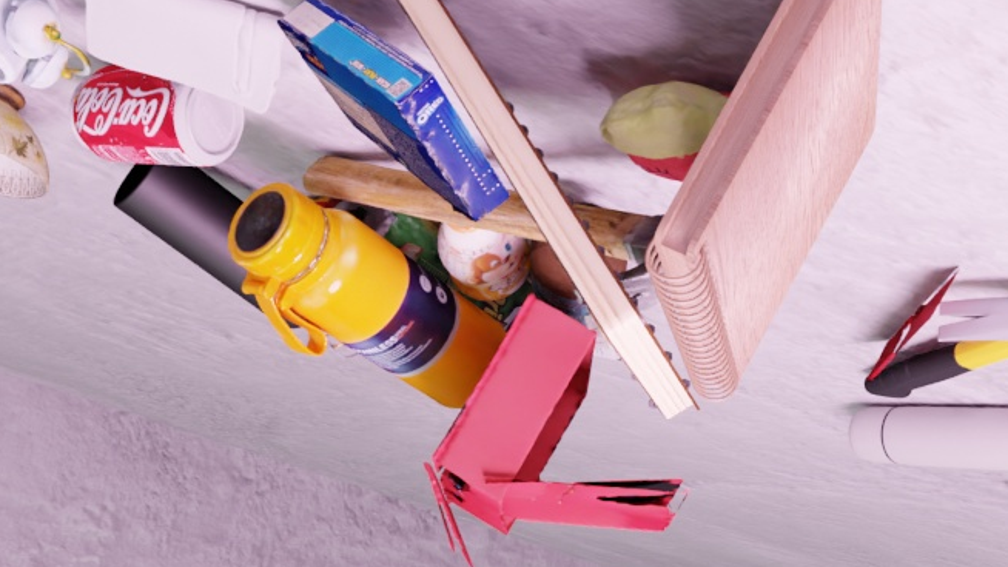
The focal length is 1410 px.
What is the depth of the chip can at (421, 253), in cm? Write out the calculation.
Edge pixels: (326, 201), (508, 326)
True size across the line of sight ≈ 17.1 cm
Size in the image = sqrt((508 - 326)^2 + (326 - 201)^2) = 221 px
Distance = focal length * true size / size in the image = 1410 * 17.1 / 221 = 109.1 cm
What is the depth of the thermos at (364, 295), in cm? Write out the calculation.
Edge pixels: (229, 225), (478, 379)
True size across the line of sight ≈ 20.1 cm
Size in the image = sqrt((478 - 229)^2 + (379 - 225)^2) = 293 px
Distance = focal length * true size / size in the image = 1410 * 20.1 / 293 = 96.7 cm
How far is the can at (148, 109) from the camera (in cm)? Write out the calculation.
Edge pixels: (71, 101), (236, 148)
True size across the line of sight ≈ 11.0 cm
Size in the image = sqrt((236 - 71)^2 + (148 - 101)^2) = 172 px
Distance = focal length * true size / size in the image = 1410 * 11.0 / 172 = 90.2 cm
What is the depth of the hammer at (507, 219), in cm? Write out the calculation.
Edge pixels: (306, 170), (654, 299)
True size across the line of sight ≈ 23.4 cm
Size in the image = sqrt((654 - 306)^2 + (299 - 170)^2) = 371 px
Distance = focal length * true size / size in the image = 1410 * 23.4 / 371 = 88.9 cm
